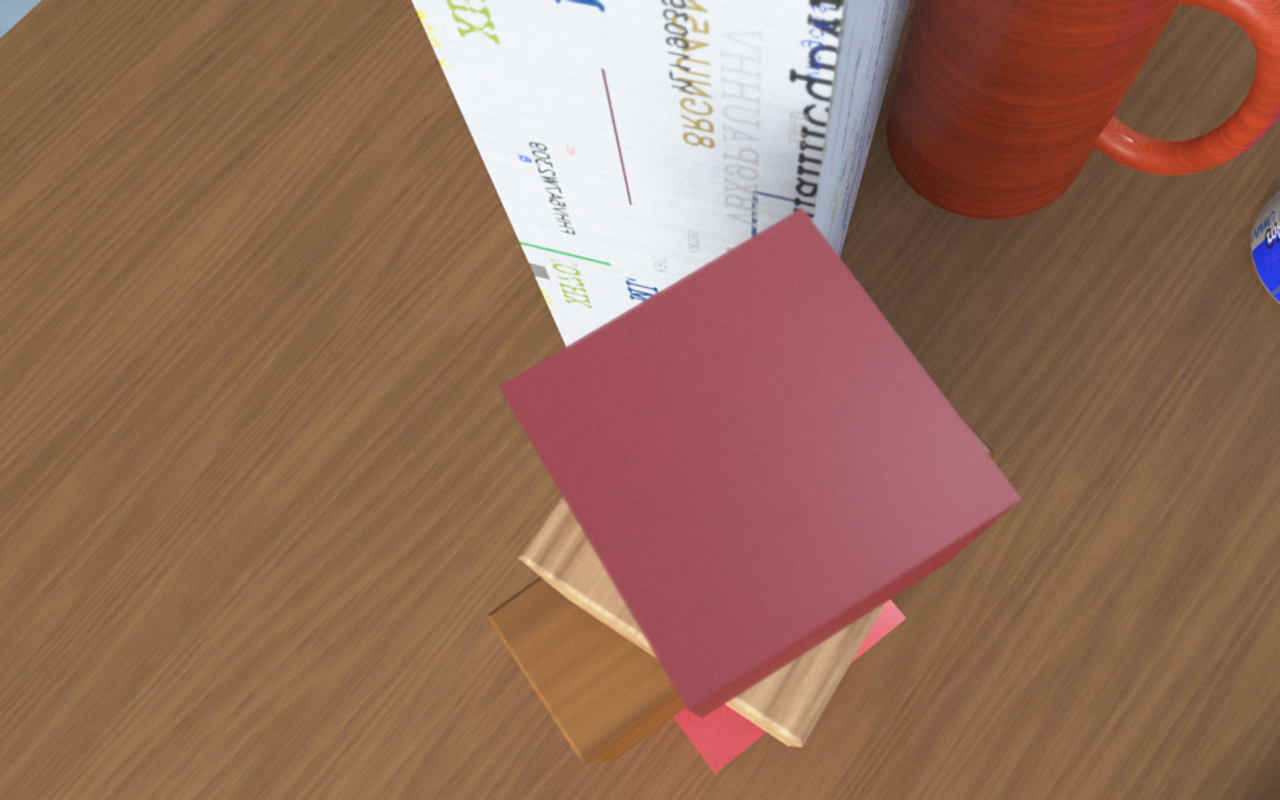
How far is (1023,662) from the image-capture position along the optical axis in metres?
0.293

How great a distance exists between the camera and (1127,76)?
10.84 inches

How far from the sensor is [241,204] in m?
0.366

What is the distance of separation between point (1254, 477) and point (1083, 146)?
11.0 centimetres

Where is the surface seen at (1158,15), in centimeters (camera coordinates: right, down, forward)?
(12.6, -9.4, 25.0)

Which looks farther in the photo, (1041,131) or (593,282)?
(1041,131)

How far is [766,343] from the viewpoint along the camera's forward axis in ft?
0.363

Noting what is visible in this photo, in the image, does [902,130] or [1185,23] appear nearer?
[902,130]

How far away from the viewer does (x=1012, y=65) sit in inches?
10.43

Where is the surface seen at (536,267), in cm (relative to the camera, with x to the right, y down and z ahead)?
(-2.1, -2.7, 21.0)

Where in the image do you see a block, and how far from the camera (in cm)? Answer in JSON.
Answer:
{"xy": [756, 460], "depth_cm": 10.7}

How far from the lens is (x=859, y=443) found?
10.6 centimetres

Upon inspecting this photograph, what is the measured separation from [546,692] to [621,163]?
0.309 feet

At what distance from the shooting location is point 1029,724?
11.33 inches

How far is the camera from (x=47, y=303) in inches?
14.21

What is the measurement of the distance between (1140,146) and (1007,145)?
0.044m

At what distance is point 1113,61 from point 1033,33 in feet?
0.087

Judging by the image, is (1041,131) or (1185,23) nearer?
(1041,131)
